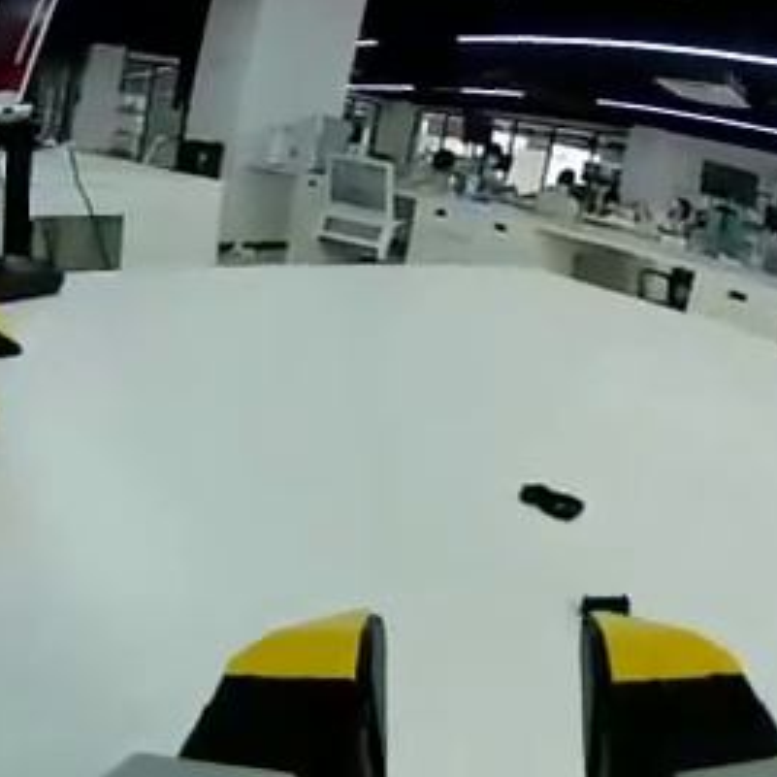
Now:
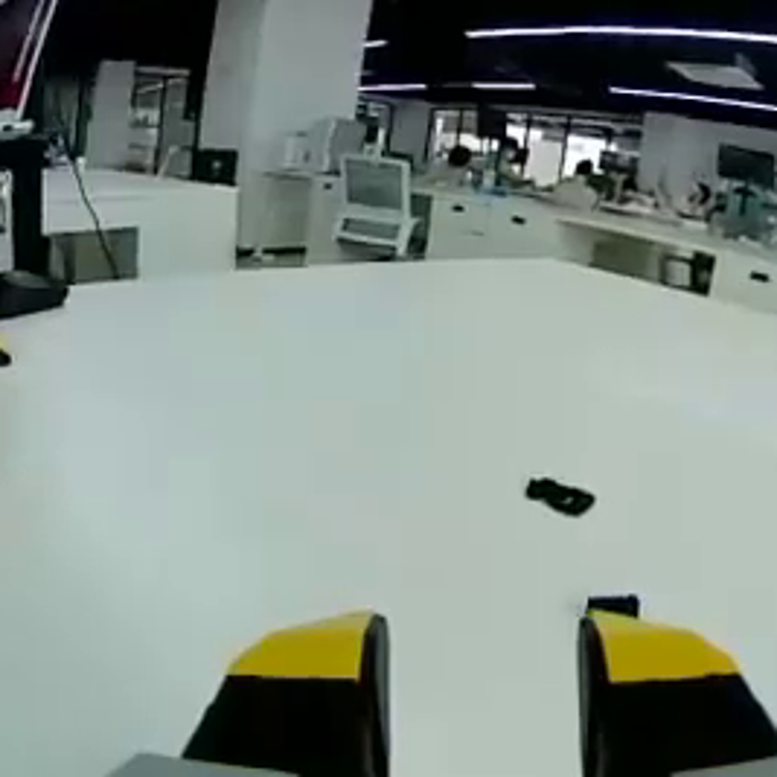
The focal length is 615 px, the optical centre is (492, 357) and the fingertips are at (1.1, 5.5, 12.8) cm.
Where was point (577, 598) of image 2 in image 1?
[572, 598]
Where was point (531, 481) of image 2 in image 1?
[523, 487]
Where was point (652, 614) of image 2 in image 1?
[647, 614]
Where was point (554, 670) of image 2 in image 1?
[552, 672]
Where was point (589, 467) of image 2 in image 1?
[578, 472]
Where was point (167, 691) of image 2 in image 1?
[156, 692]
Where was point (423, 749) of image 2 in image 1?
[418, 748]
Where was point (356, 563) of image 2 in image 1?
[356, 562]
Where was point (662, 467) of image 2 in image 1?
[649, 474]
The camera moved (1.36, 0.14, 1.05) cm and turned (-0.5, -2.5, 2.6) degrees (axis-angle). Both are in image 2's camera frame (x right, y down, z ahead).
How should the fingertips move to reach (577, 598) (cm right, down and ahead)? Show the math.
Match in image 1: (572, 598)
Lens distortion: noticeable, but triangulation still works here
With the camera's turn undone = (572, 598) rotated by (0.5, 2.5, -2.6) degrees = (610, 589)
Parallax in x = 610 − 577 = 33 px
Pixels from centre = 610 − 492 = 118 px
Depth = (focal length × move right − pixels from centre × move ahead) / parallax = (615 × 1.36 − 118 × 1.05) / 33 = (836.4 − 123.9) / 33 = 712.5 / 33 = 21.6 cm
Right of the camera ≈ 3.2 cm
Down from the camera ≈ 9.0 cm
Offset = (right, down, depth) − fingertips = (3.2, 9.0, 21.6) − (1.1, 5.5, 12.8) = (2.1, 3.5, 8.8) cm
Between the fingers? no
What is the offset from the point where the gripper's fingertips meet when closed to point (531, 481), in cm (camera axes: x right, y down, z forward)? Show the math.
Match in image 1: (523, 487)
Lens distortion: small
With the camera's turn undone = (523, 487) rotated by (0.5, 2.5, -2.6) degrees = (556, 480)
Parallax in x = 556 − 531 = 25 px
Pixels from centre = 556 − 492 = 64 px
Depth = (focal length × move right − pixels from centre × move ahead) / parallax = (615 × 1.36 − 64 × 1.05) / 25 = (836.4 − 67.2) / 25 = 769.2 / 25 = 30.8 cm
Right of the camera = (x − centre x) × depth / focal length = (531 − 492) × 30.8 / 615 = 2.0 cm
Down from the camera = (y − centre y) × depth / focal length = (481 − 357) × 30.8 / 615 = 6.2 cm
Offset = (right, down, depth) − fingertips = (2.0, 6.2, 30.8) − (1.1, 5.5, 12.8) = (0.9, 0.7, 18.0) cm
Between the fingers? no
